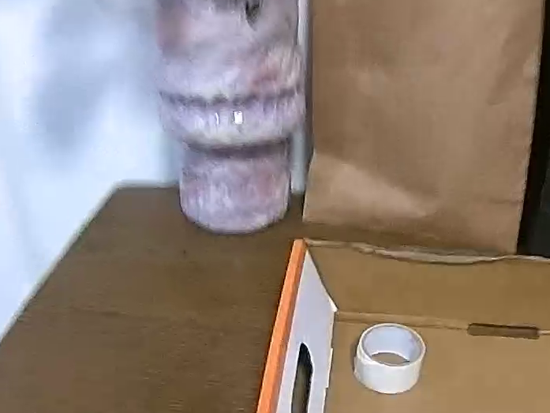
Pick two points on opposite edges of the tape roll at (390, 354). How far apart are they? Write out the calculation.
Physical span ~ 5.0 cm
Edges: (380, 392), (397, 324)
Span in the image = sqrt((397 - 380)**2 + (392 - 324)**2) = 70 px
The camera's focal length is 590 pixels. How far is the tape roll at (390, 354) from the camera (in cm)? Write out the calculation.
Depth = focal length * physical span / span in the image = 590 * 5.0 / 70 = 42.1 cm
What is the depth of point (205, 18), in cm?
42.6
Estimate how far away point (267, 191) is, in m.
0.546
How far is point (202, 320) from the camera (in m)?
0.453
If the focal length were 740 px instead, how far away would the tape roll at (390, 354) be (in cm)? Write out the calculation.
Depth = focal length * physical span / span in the image = 740 * 5.0 / 70 = 52.9 cm
